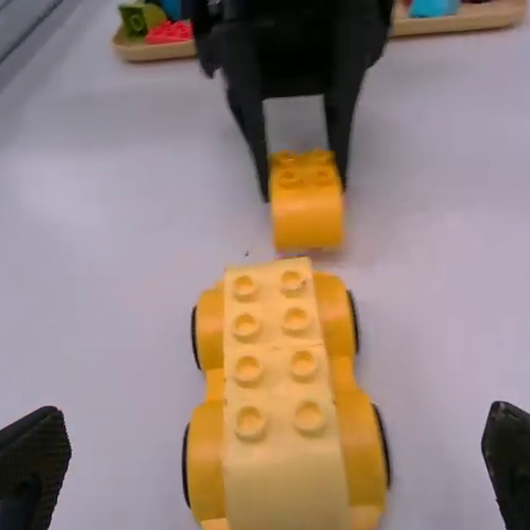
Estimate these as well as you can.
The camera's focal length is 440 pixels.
how far is the hand from the tray at x=133, y=54 at the finger tips
Round it. Write numbers in words.
Thirty-nine centimetres

Before grasping the yellow lego block at x=305, y=181, does the gripper need to go left?
Nope

would 20 centimetres of forward travel leave the gripper short of the yellow lego block at x=305, y=181
Nope

